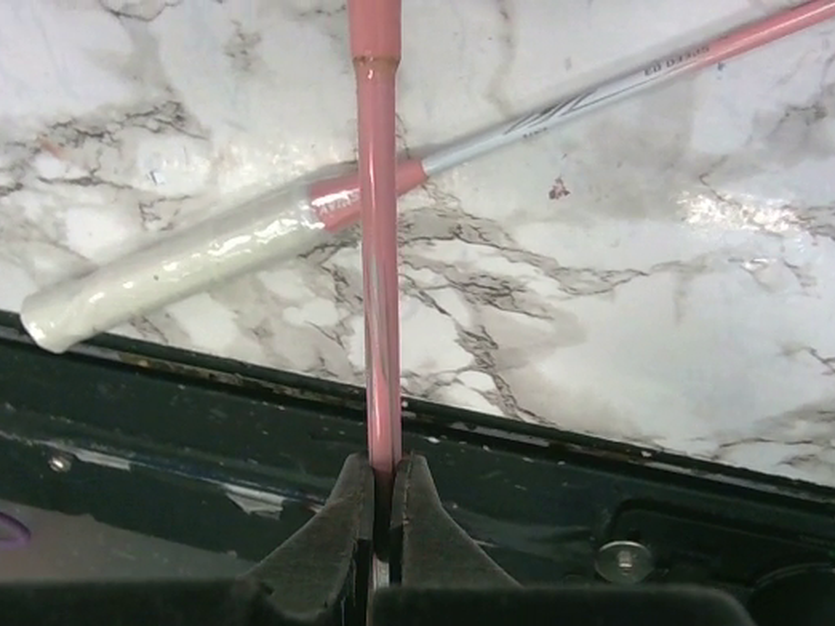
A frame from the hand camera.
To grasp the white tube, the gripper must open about 1 inch.
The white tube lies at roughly 10 inches from the camera.
